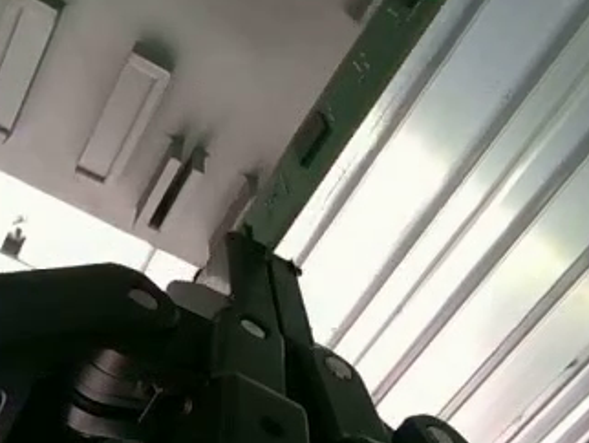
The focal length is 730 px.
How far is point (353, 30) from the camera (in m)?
0.28
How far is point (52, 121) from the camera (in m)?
0.30
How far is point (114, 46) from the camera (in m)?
0.28
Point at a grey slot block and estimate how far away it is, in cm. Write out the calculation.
Location: (139, 88)
Edge pixels: (94, 180), (153, 62)
Size in the image = √((153 - 94)² + (180 - 62)²) = 132 px
Physical size ≈ 5.4 cm
Depth = focal length · physical size / size in the image = 730 · 5.4 / 132 = 29.9 cm
